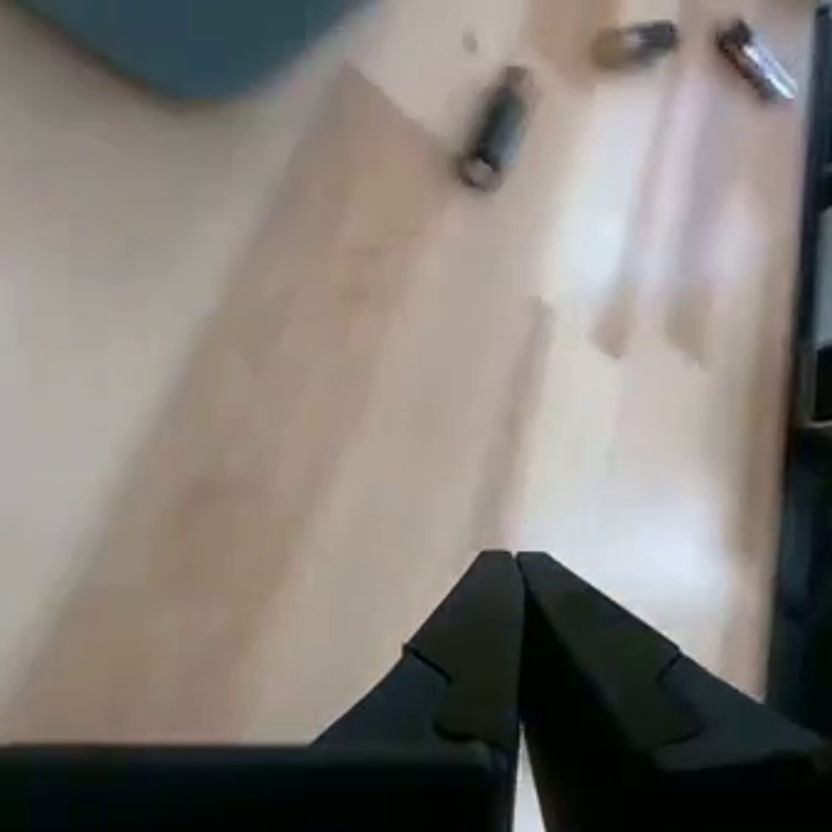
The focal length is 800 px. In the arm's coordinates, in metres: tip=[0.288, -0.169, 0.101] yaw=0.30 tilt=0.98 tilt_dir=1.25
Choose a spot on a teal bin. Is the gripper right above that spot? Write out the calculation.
Teal bin: at (203, 48)
Going straight down, the gripper lands at: (215, 656)
Error right in the picture ≈ -0.030 m
Error up in the picture ≈ 0.138 m
Picture right, in the arm's axes = (cos(yaw), sin(yaw)) = (cos(0.30), sin(0.30)) = (0.955, 0.296)
Picture up, in the arm's axes = (-sin(yaw), cos(yaw)) = (-0.296, 0.955)
Move = error right × picture right + error up × picture up = -0.030 × (0.955, 0.296) + 0.138 × (-0.296, 0.955) = (-0.069, 0.123) m
New position = tip + move = (0.288, -0.169) + (-0.069, 0.123) = (0.219, -0.046) m
Distance to move = √((-0.069)² + 0.123²) = 0.141 m
Lined up (within 0.02 m)? 0.141 ≥ 0.02, so no
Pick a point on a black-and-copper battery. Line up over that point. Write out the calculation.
Black-and-copper battery: at (503, 126)
Going straight down, the gripper lands at: (215, 656)
Error right in the picture ≈ 0.064 m
Error up in the picture ≈ 0.166 m
Picture right, in the arm's axes = (cos(yaw), sin(yaw)) = (cos(0.30), sin(0.30)) = (0.955, 0.296)
Picture up, in the arm's axes = (-sin(yaw), cos(yaw)) = (-0.296, 0.955)
Move = error right × picture right + error up × picture up = 0.064 × (0.955, 0.296) + 0.166 × (-0.296, 0.955) = (0.012, 0.177) m
New position = tip + move = (0.288, -0.169) + (0.012, 0.177) = (0.300, 0.008) m
Distance to move = √(0.012² + 0.177²) = 0.177 m
Lined up already (within 0.02 m)? 0.177 ≥ 0.02, so no
